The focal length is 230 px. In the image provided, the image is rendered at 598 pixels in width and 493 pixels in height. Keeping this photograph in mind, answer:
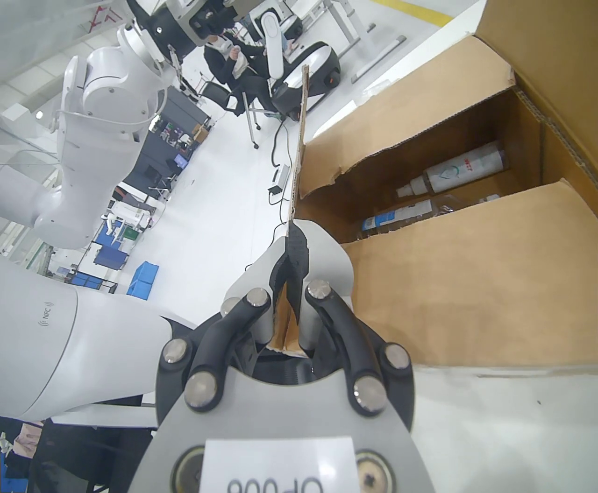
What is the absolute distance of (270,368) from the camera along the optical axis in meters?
0.695

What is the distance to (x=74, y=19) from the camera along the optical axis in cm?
415.1

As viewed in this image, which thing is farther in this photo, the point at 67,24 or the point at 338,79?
the point at 67,24

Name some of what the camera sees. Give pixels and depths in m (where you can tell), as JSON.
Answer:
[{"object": "white spray bottle", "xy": [460, 172], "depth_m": 0.276}, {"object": "clear bottle", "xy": [406, 213]}]

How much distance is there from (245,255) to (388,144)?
66.30 inches

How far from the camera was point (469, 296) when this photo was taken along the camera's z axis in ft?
0.439

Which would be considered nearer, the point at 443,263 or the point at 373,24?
the point at 443,263

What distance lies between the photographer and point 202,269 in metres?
2.228

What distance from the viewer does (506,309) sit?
117 millimetres

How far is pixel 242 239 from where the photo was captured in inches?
76.45

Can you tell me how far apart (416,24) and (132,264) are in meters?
5.018

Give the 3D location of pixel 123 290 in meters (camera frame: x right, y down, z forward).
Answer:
(-2.750, 0.845, 3.711)

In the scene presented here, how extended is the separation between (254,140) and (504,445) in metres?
2.910

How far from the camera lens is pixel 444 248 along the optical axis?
16.0cm

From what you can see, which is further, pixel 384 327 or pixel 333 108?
pixel 333 108

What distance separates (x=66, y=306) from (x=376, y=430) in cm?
46.1

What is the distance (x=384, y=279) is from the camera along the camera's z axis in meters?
0.182

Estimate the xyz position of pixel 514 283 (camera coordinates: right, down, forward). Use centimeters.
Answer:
(13.2, 2.5, 12.0)
